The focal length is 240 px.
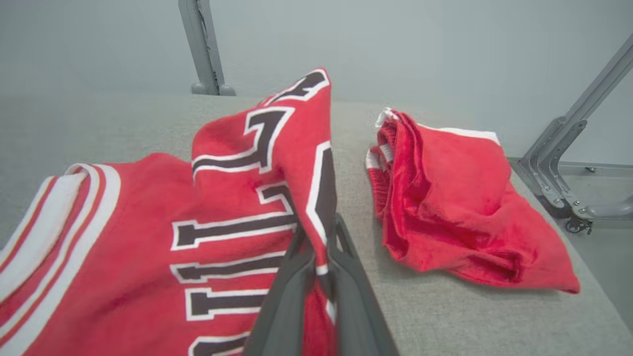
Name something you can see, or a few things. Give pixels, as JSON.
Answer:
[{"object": "black-and-white lettering", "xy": [237, 228]}]

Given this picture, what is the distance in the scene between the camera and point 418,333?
0.506ft

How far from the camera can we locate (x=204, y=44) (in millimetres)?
576

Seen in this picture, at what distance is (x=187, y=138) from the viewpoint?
0.260 metres

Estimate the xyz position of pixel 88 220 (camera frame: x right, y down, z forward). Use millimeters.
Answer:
(-160, 17, 169)

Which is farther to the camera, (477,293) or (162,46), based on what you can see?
(162,46)

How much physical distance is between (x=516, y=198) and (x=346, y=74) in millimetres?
520

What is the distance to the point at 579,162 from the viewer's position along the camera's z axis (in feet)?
2.552

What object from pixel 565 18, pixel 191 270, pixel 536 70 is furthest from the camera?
pixel 536 70

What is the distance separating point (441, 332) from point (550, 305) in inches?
3.98

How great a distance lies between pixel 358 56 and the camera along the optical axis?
583 millimetres

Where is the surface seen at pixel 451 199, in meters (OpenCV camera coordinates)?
(0.093, 0.001, 0.165)

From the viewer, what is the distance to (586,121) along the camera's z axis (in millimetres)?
655

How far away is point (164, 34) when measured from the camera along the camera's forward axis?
21.75 inches

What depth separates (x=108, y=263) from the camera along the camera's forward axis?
15.3cm

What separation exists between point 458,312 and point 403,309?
0.132ft

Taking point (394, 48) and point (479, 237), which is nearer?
point (479, 237)

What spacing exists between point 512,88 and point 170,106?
31.23 inches
